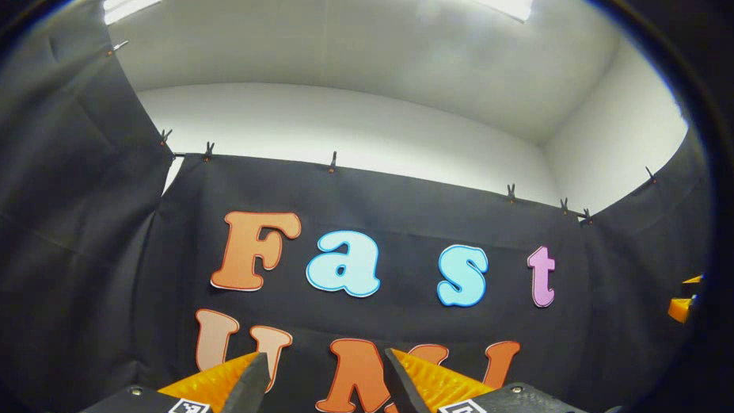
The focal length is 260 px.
Going straight from pixel [414, 385] to the white wall at [343, 122] covers 128 centimetres.
The direct distance between pixel [505, 298] and pixel [297, 229] works out to 61 centimetres.
In camera coordinates, pixel [414, 385] has a depth of 9 centimetres.
From the viewpoint of this photo, the white wall at [343, 122] is 122 centimetres away.
From the viewpoint of this photo, pixel [148, 204] is 51 centimetres away.
